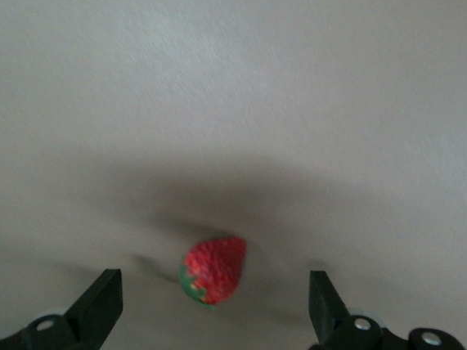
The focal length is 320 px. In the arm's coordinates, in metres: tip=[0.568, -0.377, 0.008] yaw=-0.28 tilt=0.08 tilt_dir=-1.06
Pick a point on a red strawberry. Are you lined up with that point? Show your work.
Red strawberry: pixel (211, 268)
Going straight down, the gripper lands at: (216, 277)
Offset right in the picture ≈ -0.002 m
Offset up in the picture ≈ 0.009 m
Picture right, in the arm's axes = (cos(yaw), sin(yaw)) = (cos(-0.28), sin(-0.28)) = (0.961, -0.276)
Picture up, in the arm's axes = (-sin(yaw), cos(yaw)) = (0.276, 0.961)
Move = offset right × picture right + offset up × picture up = -0.002 × (0.961, -0.276) + 0.009 × (0.276, 0.961) = (0.001, 0.009) m
Target = tip + move = (0.568, -0.377) + (0.001, 0.009) = (0.569, -0.368) m
Distance to move = √(0.001² + 0.009²) = 0.009 m
Lined up (within 0.02 m)? 0.009 < 0.02, so yes
